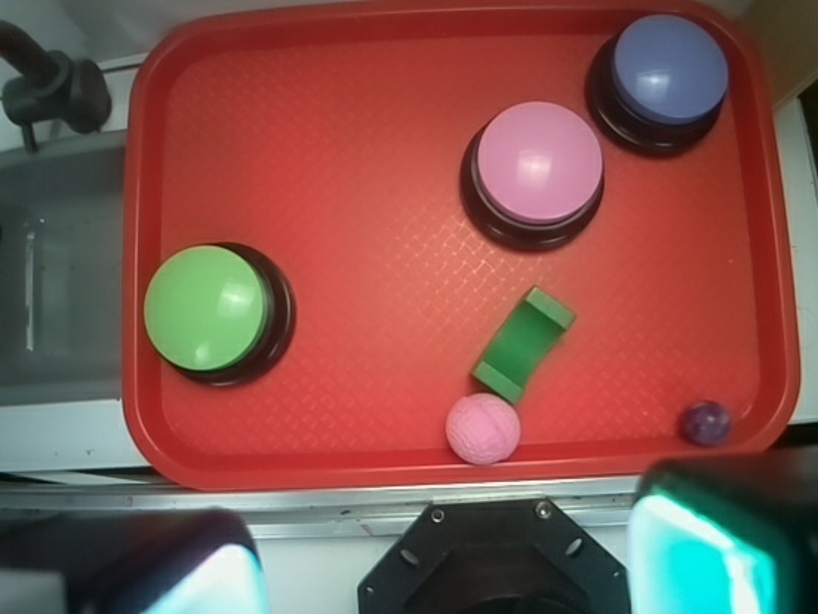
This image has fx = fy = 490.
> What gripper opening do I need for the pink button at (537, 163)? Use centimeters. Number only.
7.1
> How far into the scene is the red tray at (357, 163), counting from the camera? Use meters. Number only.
0.305
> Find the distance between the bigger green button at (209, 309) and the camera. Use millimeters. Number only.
263
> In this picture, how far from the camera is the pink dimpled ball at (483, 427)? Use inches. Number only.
10.7
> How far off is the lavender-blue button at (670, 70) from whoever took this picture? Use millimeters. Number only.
273
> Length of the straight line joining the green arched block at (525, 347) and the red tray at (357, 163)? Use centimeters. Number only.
15.6
